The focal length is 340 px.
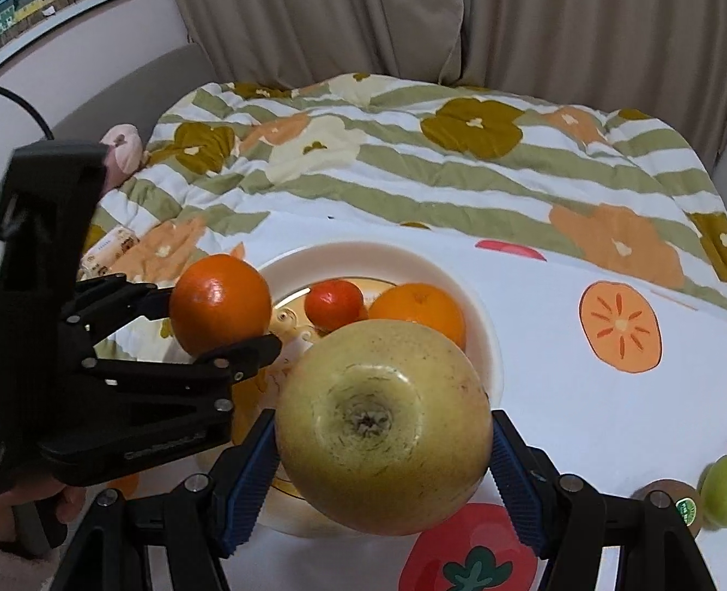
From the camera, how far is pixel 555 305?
22.3 centimetres

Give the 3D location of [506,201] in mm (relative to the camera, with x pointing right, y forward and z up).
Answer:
(257, 559, 178)

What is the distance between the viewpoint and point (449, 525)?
0.485 ft

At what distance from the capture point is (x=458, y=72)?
2.872 ft

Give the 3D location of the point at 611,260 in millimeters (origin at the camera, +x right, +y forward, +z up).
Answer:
(408, 443, 69)

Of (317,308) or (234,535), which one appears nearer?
(234,535)

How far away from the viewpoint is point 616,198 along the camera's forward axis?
516 millimetres

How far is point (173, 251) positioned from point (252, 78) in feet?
3.333

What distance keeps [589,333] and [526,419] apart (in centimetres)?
8.6

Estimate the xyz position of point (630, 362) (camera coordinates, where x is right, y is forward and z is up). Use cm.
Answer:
(19.4, 18.2, -4.4)

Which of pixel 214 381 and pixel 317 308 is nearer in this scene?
pixel 214 381

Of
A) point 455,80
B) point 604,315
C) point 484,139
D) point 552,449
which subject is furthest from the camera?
point 455,80

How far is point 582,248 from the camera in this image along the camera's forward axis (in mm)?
466

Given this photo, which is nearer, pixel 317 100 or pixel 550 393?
pixel 550 393

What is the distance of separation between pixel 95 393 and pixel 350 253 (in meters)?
0.192

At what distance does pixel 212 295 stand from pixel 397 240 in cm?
17.7

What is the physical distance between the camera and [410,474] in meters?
0.070

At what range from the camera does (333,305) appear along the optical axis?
21.0 cm

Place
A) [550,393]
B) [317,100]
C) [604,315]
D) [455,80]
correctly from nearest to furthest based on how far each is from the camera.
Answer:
[550,393]
[604,315]
[455,80]
[317,100]

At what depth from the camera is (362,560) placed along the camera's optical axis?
0.467ft

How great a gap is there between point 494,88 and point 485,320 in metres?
1.133

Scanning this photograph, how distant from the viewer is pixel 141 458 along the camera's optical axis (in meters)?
0.087

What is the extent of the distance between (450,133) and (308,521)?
810 mm
